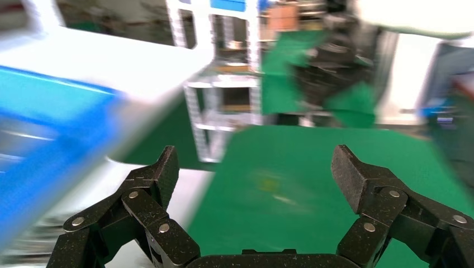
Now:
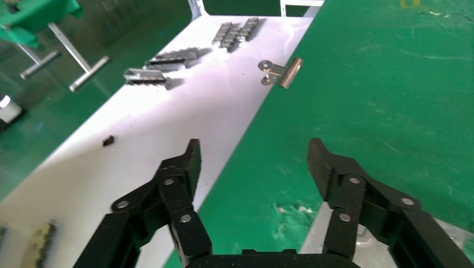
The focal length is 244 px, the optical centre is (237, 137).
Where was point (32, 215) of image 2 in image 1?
out of view
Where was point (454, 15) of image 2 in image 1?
[318, 202]
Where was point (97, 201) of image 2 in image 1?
out of view
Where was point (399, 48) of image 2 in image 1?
[282, 237]
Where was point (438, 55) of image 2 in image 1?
[308, 246]
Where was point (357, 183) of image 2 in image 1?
on the gripper
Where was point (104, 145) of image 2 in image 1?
out of view
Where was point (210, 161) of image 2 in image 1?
out of view
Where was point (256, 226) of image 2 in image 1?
out of view
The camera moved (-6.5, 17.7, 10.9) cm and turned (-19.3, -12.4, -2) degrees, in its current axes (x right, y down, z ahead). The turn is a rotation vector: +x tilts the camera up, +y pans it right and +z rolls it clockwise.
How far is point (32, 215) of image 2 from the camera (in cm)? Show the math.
Match in image 1: out of view, so can't triangulate
Estimated depth: about 49.7 cm
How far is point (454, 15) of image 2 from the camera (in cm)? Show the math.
Match in image 1: (318, 202)
Lens distortion: small
With the camera's turn undone = (318, 202) rotated by (19.3, 12.4, 2) degrees = (377, 124)
Parallax in y = 124 - 15 = 109 px
Pixels from centre = 124 - 137 = -13 px
Depth = (focal length * move down - pixels from centre * move ahead) / parallax = (244 * 17.7 - (-13) * 10.9) / 109 = (4318.8 - (-141.7)) / 109 = 4460.5 / 109 = 40.9 cm
